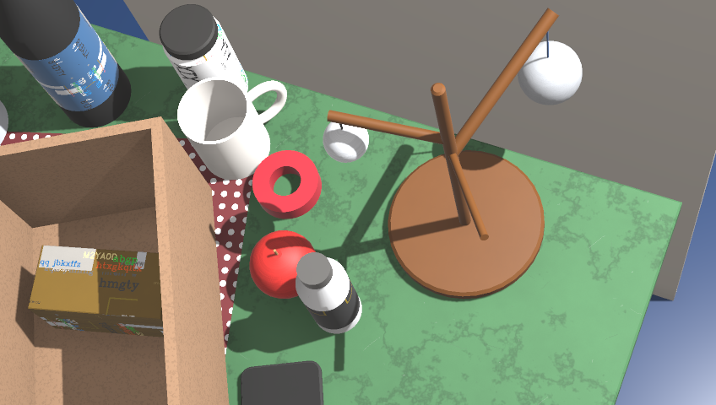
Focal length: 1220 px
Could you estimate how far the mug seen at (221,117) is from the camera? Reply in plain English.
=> The distance from the camera to the mug seen at (221,117) comes out to 49.5 in.
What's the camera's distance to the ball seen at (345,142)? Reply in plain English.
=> From the viewpoint of this photo, the ball seen at (345,142) is 40.6 in away.
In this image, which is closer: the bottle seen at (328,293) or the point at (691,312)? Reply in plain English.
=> Weighing the bottle seen at (328,293) against the point at (691,312) for camera distance, the nearer is the bottle seen at (328,293).
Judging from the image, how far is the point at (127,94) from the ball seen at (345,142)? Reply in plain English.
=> Going straight from the point at (127,94) to the ball seen at (345,142) covers 13.8 in.
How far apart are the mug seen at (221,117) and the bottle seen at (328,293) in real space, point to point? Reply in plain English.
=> The distance from the mug seen at (221,117) to the bottle seen at (328,293) is 10.8 in.
